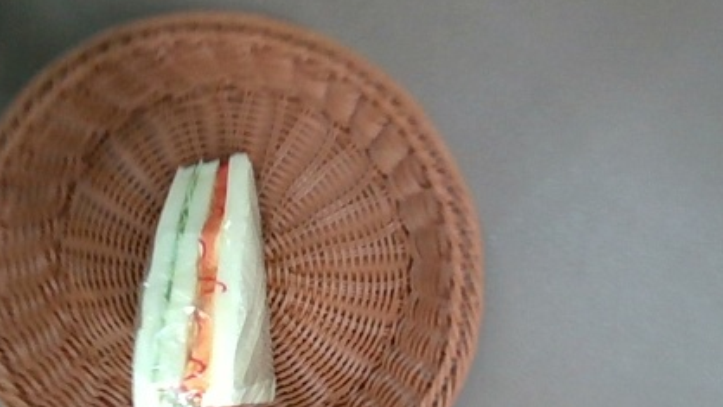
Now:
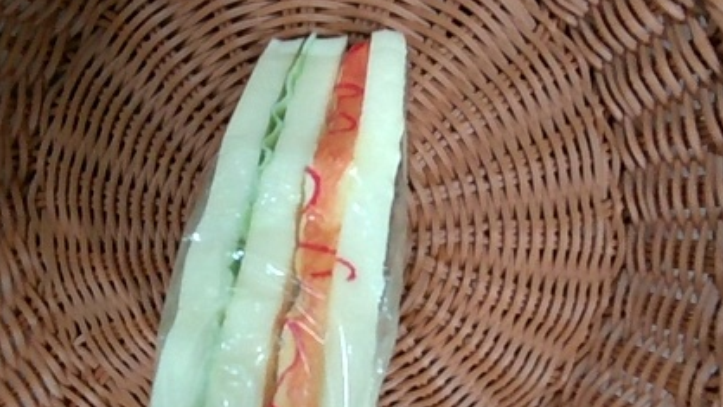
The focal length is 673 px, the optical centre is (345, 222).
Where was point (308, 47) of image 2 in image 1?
[197, 170]
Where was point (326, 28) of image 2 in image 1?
[210, 152]
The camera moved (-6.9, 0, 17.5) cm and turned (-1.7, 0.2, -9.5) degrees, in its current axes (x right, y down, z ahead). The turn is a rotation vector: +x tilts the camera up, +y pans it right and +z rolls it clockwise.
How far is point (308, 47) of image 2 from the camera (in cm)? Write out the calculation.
Match in image 1: (197, 170)
Lens distortion: small
With the camera's turn undone = (197, 170) rotated by (1.7, -0.2, 9.5) degrees = (206, 126)
Parallax in x = 206 - 308 = -102 px
Pixels from centre = 206 - 345 = -139 px
Depth = (focal length * move right - pixels from centre * move ahead) / parallax = (673 * (-6.9) - (-139) * 17.5) / (-102) = (-4643.7 - (-2432.5)) / (-102) = -2211.2 / (-102) = 21.7 cm
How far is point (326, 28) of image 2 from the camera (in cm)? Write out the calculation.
Match in image 1: (210, 152)
Lens distortion: small
With the camera's turn undone = (210, 152) rotated by (1.7, -0.2, 9.5) degrees = (222, 110)
Parallax in x = 222 - 326 = -104 px
Pixels from centre = 222 - 345 = -123 px
Depth = (focal length * move right - pixels from centre * move ahead) / parallax = (673 * (-6.9) - (-123) * 17.5) / (-104) = (-4643.7 - (-2152.5)) / (-104) = -2491.2 / (-104) = 24.0 cm
